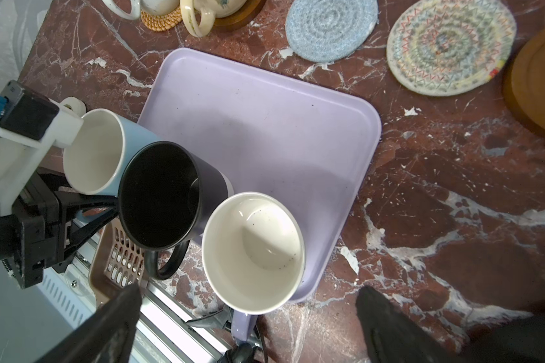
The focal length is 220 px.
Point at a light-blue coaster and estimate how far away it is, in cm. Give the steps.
Position in the image: (334, 9)
Edge pixels: (286, 18), (377, 18)
Apparent span = 377 - 286 = 91 px
True span: about 10.5 cm
Distance = focal length * true span / apparent span = 220 * 10.5 / 91 = 25.4 cm
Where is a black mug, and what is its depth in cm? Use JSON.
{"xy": [172, 192], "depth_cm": 26.3}
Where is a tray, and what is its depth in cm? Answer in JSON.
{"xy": [289, 136], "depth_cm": 26.5}
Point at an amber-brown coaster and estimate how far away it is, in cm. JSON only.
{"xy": [239, 19], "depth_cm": 30.1}
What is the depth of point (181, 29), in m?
0.348
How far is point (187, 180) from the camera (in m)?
0.279
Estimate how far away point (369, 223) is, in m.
0.229
